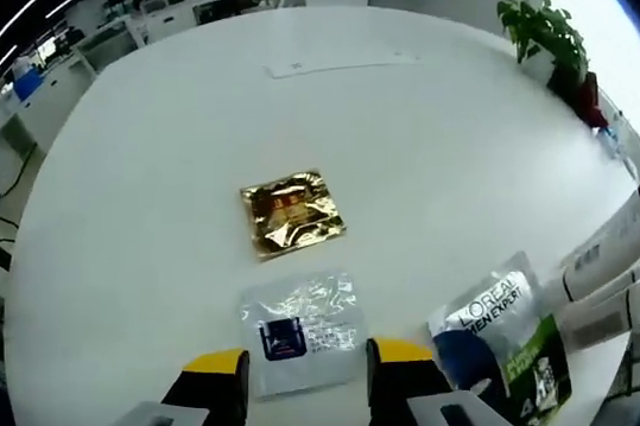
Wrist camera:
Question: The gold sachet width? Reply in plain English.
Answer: 6.1 centimetres

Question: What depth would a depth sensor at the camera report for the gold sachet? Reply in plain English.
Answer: 17.9 centimetres.

